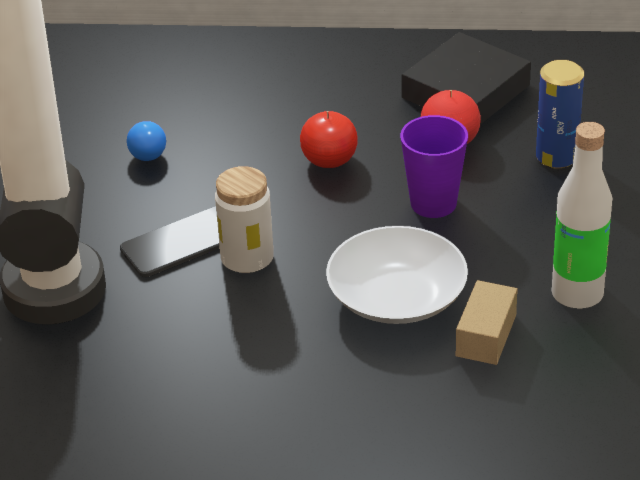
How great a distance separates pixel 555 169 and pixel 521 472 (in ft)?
1.696

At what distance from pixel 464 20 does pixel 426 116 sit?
586 mm

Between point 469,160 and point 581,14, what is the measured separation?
1.732 feet

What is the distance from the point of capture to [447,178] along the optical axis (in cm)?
210.7

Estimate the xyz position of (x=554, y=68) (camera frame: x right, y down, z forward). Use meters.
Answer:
(0.286, -0.209, 2.152)

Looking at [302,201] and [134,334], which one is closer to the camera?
[134,334]

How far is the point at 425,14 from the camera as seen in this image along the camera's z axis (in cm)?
268.3

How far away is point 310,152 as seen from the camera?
2.203 m

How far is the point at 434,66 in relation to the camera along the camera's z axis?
2331 millimetres

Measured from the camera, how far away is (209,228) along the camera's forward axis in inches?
84.18

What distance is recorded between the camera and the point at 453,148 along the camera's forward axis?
214.5cm

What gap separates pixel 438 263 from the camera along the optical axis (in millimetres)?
2064

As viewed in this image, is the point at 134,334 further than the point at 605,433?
Yes

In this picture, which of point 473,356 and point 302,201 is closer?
point 473,356

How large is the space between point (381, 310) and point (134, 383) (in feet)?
0.968

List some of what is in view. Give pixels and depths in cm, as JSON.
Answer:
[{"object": "bowl", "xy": [397, 274], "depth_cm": 206.8}, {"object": "cup", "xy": [433, 163], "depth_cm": 208.4}]

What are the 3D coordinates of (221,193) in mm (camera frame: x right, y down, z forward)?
(-113, -53, 2016)

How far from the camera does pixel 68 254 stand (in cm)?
197.1
